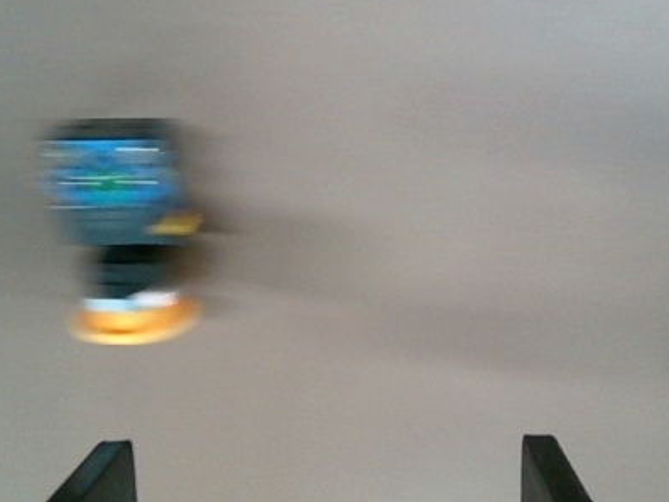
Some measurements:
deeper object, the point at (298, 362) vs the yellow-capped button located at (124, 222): the point at (298, 362)
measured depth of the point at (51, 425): 0.302 meters
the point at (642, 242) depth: 0.269 meters
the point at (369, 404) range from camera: 0.302 meters
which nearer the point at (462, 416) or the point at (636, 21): the point at (636, 21)
